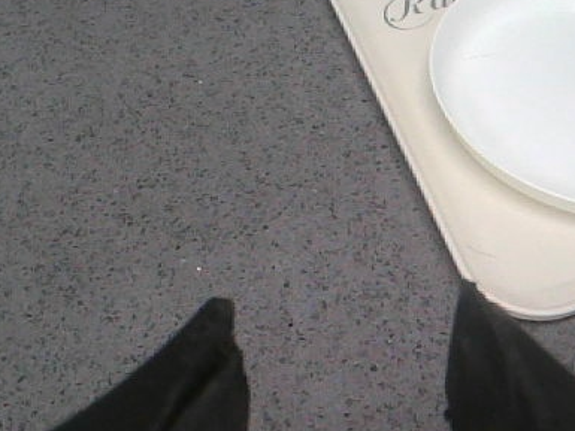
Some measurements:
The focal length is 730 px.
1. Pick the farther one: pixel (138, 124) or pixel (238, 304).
pixel (138, 124)
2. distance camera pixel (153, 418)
roughly 8.3 cm
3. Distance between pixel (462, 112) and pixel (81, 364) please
roughly 21.6 cm
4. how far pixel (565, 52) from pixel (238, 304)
roughly 22.5 cm
